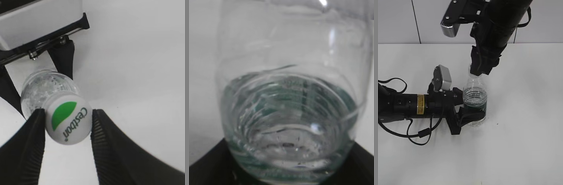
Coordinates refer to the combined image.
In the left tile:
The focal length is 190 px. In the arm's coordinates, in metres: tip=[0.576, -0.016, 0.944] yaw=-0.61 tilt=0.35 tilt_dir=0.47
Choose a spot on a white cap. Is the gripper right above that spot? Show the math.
White cap: at (68, 123)
Where the gripper would land: (69, 124)
Offset right in the image ≈ -0.002 m
Offset up in the image ≈ 0.005 m
Image right, in the arm's axes = (cos(yaw), sin(yaw)) = (cos(-0.61), sin(-0.61)) = (0.820, -0.573)
Image up, in the arm's axes = (-sin(yaw), cos(yaw)) = (0.573, 0.820)
Move = offset right × image right + offset up × image up = -0.002 × (0.820, -0.573) + 0.005 × (0.573, 0.820) = (0.001, 0.005) m
Goal = tip + move = (0.576, -0.016) + (0.001, 0.005) = (0.577, -0.011) m
Distance to move = √(0.001² + 0.005²) = 0.005 m
Lined up (within 0.02 m)? 0.005 < 0.02, so yes
